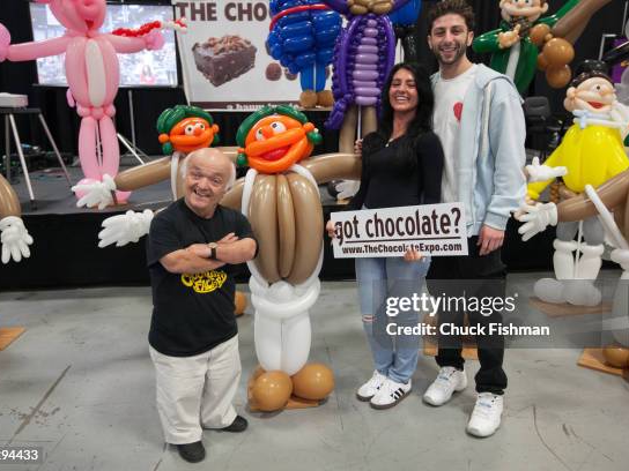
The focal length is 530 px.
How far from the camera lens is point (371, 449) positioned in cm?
189

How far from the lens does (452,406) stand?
216 cm

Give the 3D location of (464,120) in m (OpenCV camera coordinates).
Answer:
(0.50, -0.38, 1.77)

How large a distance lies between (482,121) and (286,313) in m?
0.98

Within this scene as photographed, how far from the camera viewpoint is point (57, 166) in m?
5.53

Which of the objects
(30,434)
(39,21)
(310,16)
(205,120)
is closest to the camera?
(30,434)

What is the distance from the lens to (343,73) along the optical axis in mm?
2898

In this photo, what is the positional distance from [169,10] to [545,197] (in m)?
4.12

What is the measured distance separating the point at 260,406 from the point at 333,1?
6.72 feet

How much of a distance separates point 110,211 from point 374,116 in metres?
1.80

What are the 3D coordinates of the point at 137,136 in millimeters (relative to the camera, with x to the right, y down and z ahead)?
(-2098, -1168, 6290)

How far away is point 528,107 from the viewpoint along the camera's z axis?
501 cm

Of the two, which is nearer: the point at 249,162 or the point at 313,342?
the point at 249,162

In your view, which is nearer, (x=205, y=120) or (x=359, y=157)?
(x=359, y=157)

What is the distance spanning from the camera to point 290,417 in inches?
82.5

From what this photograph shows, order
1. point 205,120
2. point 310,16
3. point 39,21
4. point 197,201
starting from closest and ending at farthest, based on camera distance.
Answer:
point 197,201, point 205,120, point 310,16, point 39,21

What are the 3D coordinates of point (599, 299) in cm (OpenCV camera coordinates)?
(166, 37, 313)

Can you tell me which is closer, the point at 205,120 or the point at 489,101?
the point at 489,101

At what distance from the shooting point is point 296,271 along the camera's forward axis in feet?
6.60

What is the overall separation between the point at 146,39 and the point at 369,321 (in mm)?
2791

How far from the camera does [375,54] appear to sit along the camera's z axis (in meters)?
2.81

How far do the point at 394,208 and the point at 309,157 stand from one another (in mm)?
461

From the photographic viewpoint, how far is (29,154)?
201 inches
